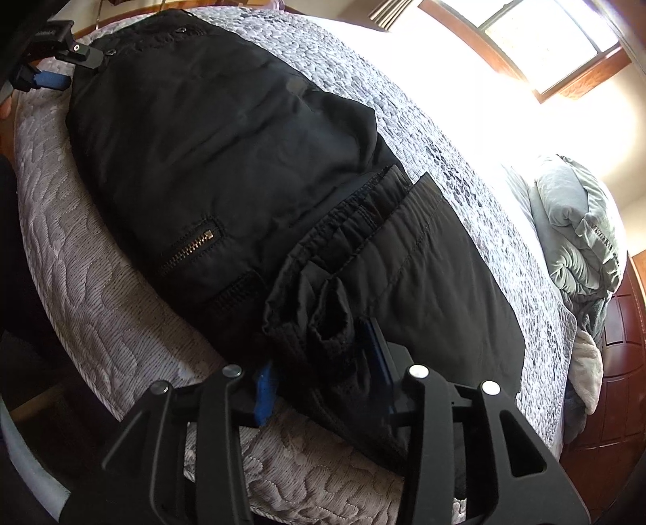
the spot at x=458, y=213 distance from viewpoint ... 34.9cm
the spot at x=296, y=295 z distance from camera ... 11.0cm
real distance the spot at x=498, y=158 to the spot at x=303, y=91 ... 107.6cm
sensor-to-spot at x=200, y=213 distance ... 12.3cm
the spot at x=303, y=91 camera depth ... 19.2cm
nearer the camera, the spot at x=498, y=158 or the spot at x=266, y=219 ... the spot at x=266, y=219
